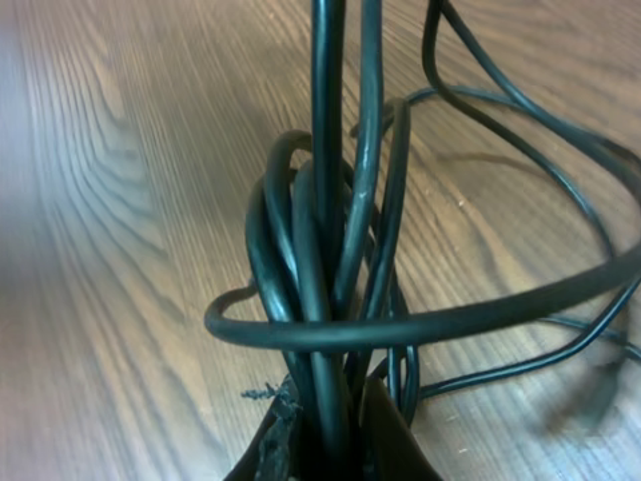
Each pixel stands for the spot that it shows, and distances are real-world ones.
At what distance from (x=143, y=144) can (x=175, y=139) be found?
27 mm

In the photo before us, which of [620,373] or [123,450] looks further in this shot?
[123,450]

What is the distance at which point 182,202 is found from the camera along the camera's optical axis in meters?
0.285

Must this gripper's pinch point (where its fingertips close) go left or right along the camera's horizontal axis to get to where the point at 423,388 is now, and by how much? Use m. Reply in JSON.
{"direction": "right", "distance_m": 0.040}

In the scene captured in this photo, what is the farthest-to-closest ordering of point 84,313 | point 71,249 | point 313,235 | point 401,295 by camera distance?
point 71,249, point 84,313, point 401,295, point 313,235

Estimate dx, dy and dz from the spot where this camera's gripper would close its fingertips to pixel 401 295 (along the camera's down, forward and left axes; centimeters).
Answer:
(-0.7, 11.6, -3.4)

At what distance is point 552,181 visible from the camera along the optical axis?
21.4 centimetres

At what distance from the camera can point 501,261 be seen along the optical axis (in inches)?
8.03

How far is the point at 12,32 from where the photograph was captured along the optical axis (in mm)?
468

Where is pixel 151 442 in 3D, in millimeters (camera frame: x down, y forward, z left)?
(99, 218, 82)

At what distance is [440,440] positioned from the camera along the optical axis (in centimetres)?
17.9

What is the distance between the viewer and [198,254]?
10.32 inches

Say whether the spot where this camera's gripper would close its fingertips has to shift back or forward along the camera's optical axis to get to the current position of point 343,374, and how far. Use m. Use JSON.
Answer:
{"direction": "back", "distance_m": 0.017}

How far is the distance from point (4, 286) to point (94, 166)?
0.327 feet

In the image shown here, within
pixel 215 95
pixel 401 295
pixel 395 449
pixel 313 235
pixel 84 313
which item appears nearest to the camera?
pixel 395 449

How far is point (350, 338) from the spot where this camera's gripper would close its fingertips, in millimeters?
33

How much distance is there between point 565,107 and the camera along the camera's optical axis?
9.11 inches

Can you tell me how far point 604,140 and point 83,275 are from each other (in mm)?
313

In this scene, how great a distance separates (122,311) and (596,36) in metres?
0.325

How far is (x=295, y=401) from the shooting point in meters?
0.079

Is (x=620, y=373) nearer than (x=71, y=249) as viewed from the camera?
Yes

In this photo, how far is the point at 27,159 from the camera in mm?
357

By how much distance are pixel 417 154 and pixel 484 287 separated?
0.088 metres

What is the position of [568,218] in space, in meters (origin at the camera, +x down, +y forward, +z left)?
(-0.011, 0.203, -0.121)

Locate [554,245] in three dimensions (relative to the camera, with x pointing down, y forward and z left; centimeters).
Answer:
(0.2, 20.0, -11.2)

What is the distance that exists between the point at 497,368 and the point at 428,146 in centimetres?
12.8

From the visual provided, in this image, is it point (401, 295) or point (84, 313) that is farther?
point (84, 313)
